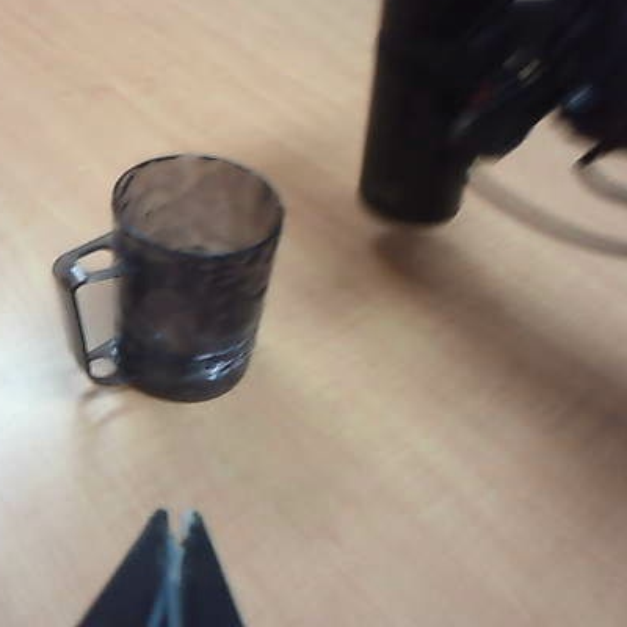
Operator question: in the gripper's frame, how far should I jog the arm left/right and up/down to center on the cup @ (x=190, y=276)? Move the gripper 1.4 cm left and 7.1 cm down.
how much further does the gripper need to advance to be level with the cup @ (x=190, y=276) The cup @ (x=190, y=276): 18.6 cm.
